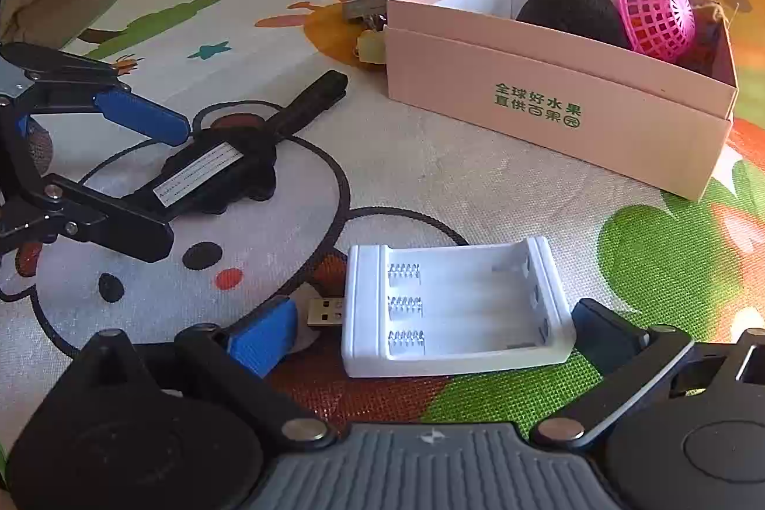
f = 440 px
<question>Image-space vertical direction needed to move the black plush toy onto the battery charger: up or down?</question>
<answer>down</answer>
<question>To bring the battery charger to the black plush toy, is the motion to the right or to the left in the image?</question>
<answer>right</answer>
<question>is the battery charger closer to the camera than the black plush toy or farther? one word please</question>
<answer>closer</answer>
